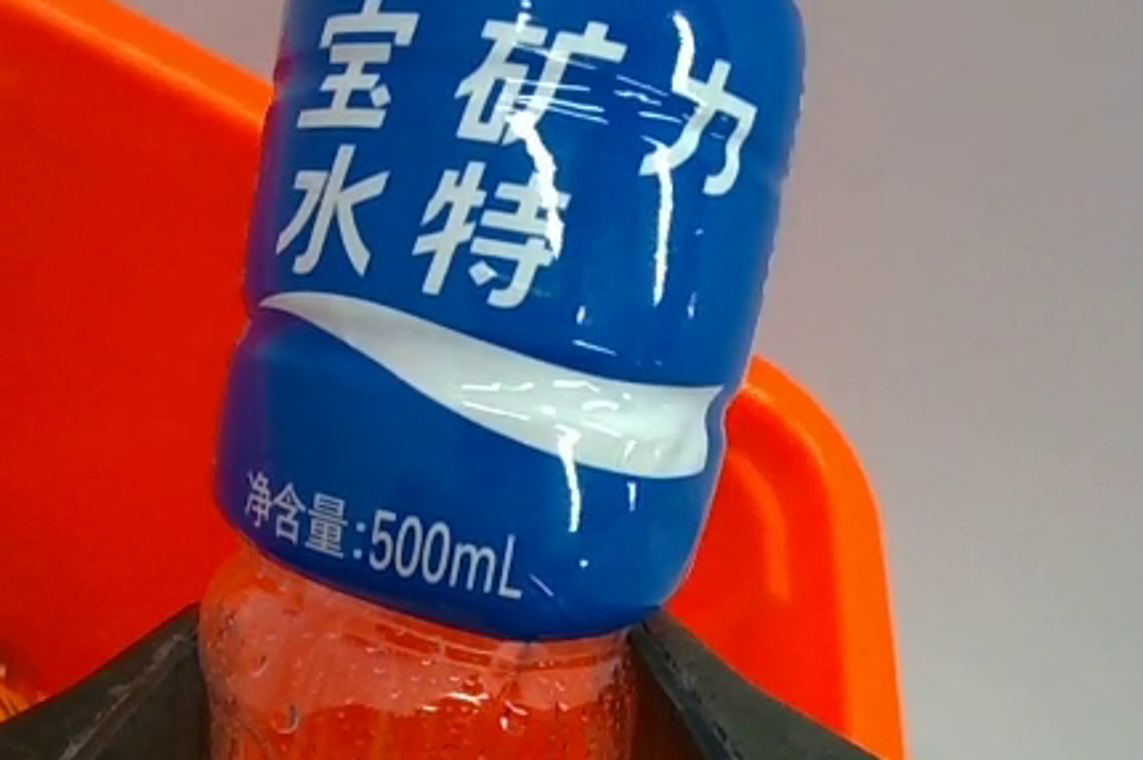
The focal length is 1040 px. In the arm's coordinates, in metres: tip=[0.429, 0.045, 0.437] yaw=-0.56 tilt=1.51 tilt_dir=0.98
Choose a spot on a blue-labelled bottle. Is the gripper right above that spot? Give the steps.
Blue-labelled bottle: at (514, 304)
Going straight down, the gripper lands at: (426, 617)
Error right in the picture ≈ -0.018 m (measured in the arm's xy plane; from this camera angle, the point appears right of the landing spot)
Error up in the picture ≈ 0.002 m
Picture right, in the arm's axes = (cos(yaw), sin(yaw)) = (cos(-0.56), sin(-0.56)) = (0.847, -0.531)
Picture up, in the arm's axes = (-sin(yaw), cos(yaw)) = (0.531, 0.847)
Move = error right × picture right + error up × picture up = -0.018 × (0.847, -0.531) + 0.002 × (0.531, 0.847) = (-0.014, 0.011) m
New position = tip + move = (0.429, 0.045) + (-0.014, 0.011) = (0.415, 0.056) m
Length of the move = √((-0.014)² + 0.011²) = 0.018 m
Lined up (within 0.02 m)? 0.018 < 0.02, so yes
